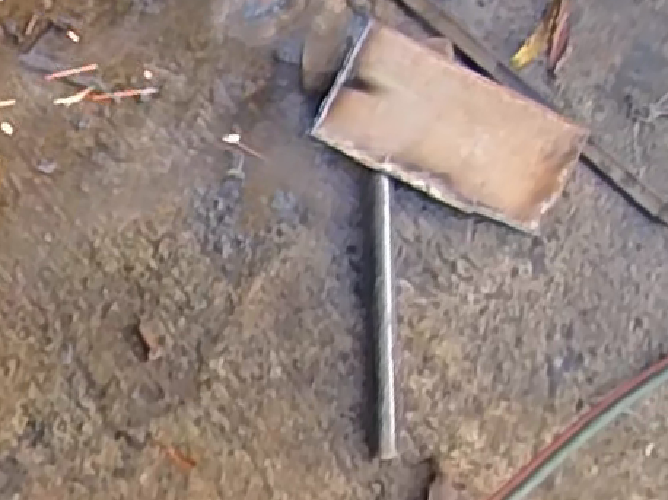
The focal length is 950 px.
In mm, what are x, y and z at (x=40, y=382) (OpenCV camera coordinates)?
(-312, 140, 1025)

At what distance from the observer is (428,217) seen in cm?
100.9

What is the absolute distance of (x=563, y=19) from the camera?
1.002m

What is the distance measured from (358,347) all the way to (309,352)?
5.2cm

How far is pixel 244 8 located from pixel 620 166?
1.444 ft

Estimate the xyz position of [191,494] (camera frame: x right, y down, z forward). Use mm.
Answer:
(-150, 259, 1025)

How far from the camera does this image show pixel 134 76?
1.022 m

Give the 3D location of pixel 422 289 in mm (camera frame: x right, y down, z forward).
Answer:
(95, 42, 1015)

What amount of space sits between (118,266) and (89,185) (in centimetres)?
9.2

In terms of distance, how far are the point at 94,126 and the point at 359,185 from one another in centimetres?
29.3

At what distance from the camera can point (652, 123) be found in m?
0.996

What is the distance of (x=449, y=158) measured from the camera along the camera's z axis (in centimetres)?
96.7

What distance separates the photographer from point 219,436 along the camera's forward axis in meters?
1.025

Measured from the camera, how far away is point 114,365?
102.6cm

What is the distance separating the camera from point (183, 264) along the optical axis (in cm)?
102.5

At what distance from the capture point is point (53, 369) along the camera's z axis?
102.5cm

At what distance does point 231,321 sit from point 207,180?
0.506 feet

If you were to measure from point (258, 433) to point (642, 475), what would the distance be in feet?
1.345
